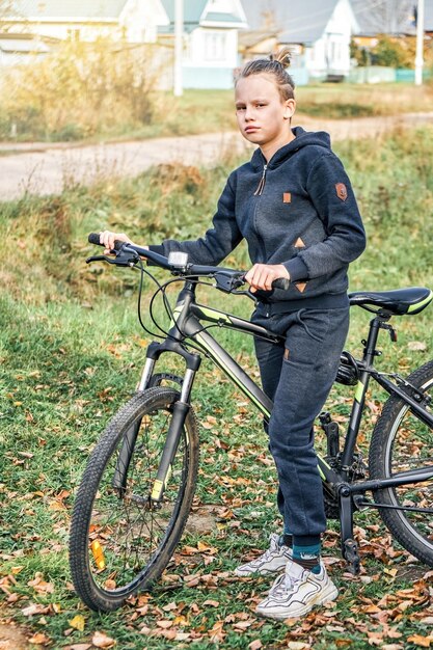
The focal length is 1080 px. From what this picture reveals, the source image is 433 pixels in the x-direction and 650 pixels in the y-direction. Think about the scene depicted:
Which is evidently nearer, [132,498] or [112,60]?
[132,498]

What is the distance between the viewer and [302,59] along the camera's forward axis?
18531 millimetres

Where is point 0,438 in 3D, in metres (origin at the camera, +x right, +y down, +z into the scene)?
(-1.18, 0.62, 5.88)

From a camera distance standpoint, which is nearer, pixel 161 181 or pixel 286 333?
pixel 286 333

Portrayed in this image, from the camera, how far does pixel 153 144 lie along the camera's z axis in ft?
42.7

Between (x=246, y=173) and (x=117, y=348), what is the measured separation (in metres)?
3.61

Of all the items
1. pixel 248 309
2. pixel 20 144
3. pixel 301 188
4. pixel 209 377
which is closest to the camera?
pixel 301 188

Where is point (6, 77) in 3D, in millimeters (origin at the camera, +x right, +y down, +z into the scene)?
(-2245, -2650, 11555)

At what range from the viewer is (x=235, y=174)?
163 inches

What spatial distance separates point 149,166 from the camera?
11758 mm

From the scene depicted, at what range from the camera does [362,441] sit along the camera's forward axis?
6.26 meters

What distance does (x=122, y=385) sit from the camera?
682 centimetres

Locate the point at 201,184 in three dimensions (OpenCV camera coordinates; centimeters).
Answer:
(-16, -152, 1166)

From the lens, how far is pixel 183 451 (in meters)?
4.18

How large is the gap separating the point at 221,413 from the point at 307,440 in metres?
2.61

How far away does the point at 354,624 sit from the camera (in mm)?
3973

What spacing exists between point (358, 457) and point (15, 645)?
1.51 m

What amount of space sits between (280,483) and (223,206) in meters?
1.09

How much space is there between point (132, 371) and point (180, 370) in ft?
1.08

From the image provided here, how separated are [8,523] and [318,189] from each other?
2.24 m

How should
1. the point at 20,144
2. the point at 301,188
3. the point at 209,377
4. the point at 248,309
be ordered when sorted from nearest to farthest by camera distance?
the point at 301,188, the point at 209,377, the point at 248,309, the point at 20,144

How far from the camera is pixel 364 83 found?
17.8 m

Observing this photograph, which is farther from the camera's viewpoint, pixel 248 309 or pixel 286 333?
pixel 248 309
